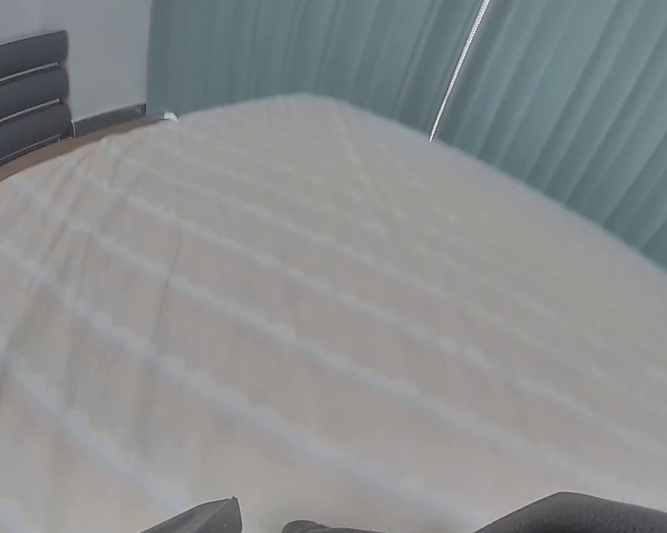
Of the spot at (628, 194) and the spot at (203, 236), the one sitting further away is the spot at (628, 194).
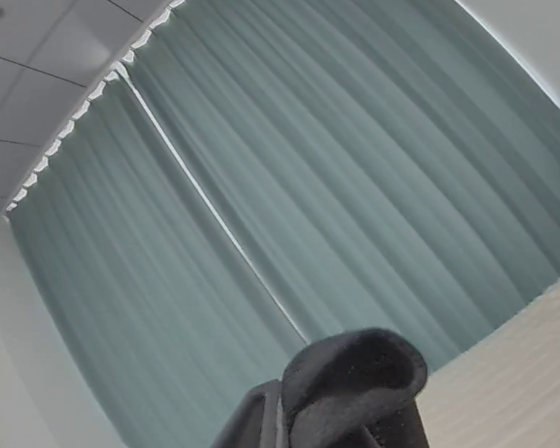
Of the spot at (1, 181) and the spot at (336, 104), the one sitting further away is the spot at (1, 181).
